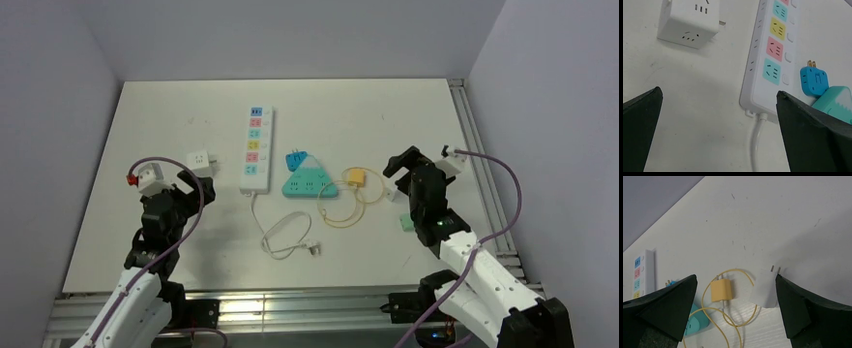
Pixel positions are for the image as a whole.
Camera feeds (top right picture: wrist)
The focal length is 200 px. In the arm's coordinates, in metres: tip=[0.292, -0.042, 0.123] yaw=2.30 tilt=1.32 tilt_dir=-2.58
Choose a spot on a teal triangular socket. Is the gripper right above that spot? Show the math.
Teal triangular socket: pixel (834, 102)
Going straight down, the gripper lands at: (670, 114)
Error right in the image: about 0.271 m
Error up in the image: about 0.042 m
Image right, in the arm's axes = (cos(yaw), sin(yaw)) = (cos(2.30), sin(2.30)) = (-0.666, 0.746)
Image up, in the arm's axes = (-sin(yaw), cos(yaw)) = (-0.746, -0.666)
Move = error right * image right + error up * image up = 0.271 * (-0.666, 0.746) + 0.042 * (-0.746, -0.666) = (-0.212, 0.174) m
Goal = tip + move = (0.292, -0.042) + (-0.212, 0.174) = (0.080, 0.132) m
Distance to move = sqrt((-0.212)^2 + 0.174^2) = 0.274 m
Lined up (within 0.02 m)? 0.274 >= 0.02, so no
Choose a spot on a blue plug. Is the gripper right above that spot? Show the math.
Blue plug: pixel (813, 80)
Going straight down, the gripper lands at: (670, 114)
Error right in the image: about 0.258 m
Error up in the image: about 0.087 m
Image right, in the arm's axes = (cos(yaw), sin(yaw)) = (cos(2.30), sin(2.30)) = (-0.666, 0.746)
Image up, in the arm's axes = (-sin(yaw), cos(yaw)) = (-0.746, -0.666)
Move = error right * image right + error up * image up = 0.258 * (-0.666, 0.746) + 0.087 * (-0.746, -0.666) = (-0.237, 0.135) m
Goal = tip + move = (0.292, -0.042) + (-0.237, 0.135) = (0.055, 0.093) m
Distance to move = sqrt((-0.237)^2 + 0.135^2) = 0.273 m
Lined up (within 0.02 m)? 0.273 >= 0.02, so no
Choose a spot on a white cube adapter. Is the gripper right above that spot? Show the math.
White cube adapter: pixel (689, 11)
Going straight down, the gripper lands at: (670, 114)
Error right in the image: about -0.012 m, ignoring height (the point only appears right of the landing spot because of the viewpoint)
Error up in the image: about 0.105 m
Image right, in the arm's axes = (cos(yaw), sin(yaw)) = (cos(2.30), sin(2.30)) = (-0.666, 0.746)
Image up, in the arm's axes = (-sin(yaw), cos(yaw)) = (-0.746, -0.666)
Move = error right * image right + error up * image up = -0.012 * (-0.666, 0.746) + 0.105 * (-0.746, -0.666) = (-0.070, -0.079) m
Goal = tip + move = (0.292, -0.042) + (-0.070, -0.079) = (0.222, -0.121) m
Distance to move = sqrt((-0.070)^2 + (-0.079)^2) = 0.106 m
Lined up (within 0.02 m)? 0.106 >= 0.02, so no
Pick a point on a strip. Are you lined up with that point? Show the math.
Strip: pixel (774, 43)
Going straight down, the gripper lands at: (670, 114)
Error right in the image: about 0.144 m
Error up in the image: about 0.126 m
Image right, in the arm's axes = (cos(yaw), sin(yaw)) = (cos(2.30), sin(2.30)) = (-0.666, 0.746)
Image up, in the arm's axes = (-sin(yaw), cos(yaw)) = (-0.746, -0.666)
Move = error right * image right + error up * image up = 0.144 * (-0.666, 0.746) + 0.126 * (-0.746, -0.666) = (-0.190, 0.024) m
Goal = tip + move = (0.292, -0.042) + (-0.190, 0.024) = (0.102, -0.018) m
Distance to move = sqrt((-0.190)^2 + 0.024^2) = 0.192 m
Lined up (within 0.02 m)? 0.192 >= 0.02, so no
